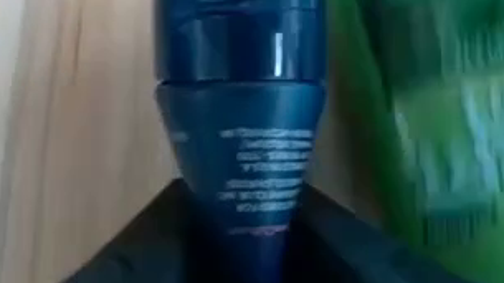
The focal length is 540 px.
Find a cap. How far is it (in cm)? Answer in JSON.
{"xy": [238, 10], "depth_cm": 7.7}
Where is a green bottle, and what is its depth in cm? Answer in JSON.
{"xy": [478, 144], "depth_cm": 7.9}
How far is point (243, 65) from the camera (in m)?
0.077
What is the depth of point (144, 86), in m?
0.110
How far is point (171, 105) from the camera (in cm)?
8.3
